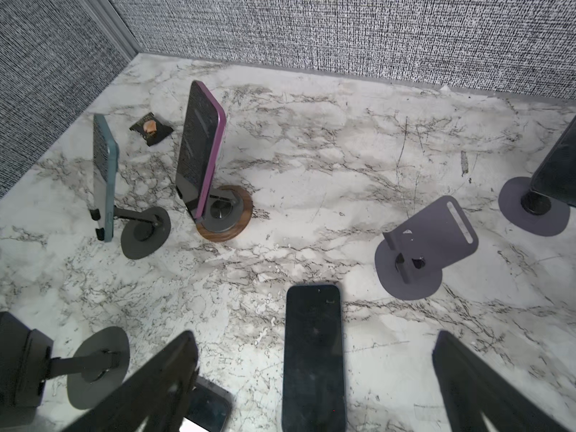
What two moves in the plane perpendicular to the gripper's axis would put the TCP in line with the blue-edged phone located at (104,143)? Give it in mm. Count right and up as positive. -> [-234, 31]
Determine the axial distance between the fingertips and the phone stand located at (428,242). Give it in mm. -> 151
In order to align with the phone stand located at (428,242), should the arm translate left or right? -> right
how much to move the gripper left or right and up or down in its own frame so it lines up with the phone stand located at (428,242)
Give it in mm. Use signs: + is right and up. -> [115, -54]
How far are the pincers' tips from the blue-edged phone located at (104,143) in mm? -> 309
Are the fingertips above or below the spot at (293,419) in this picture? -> above
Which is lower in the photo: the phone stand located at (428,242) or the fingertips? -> the fingertips
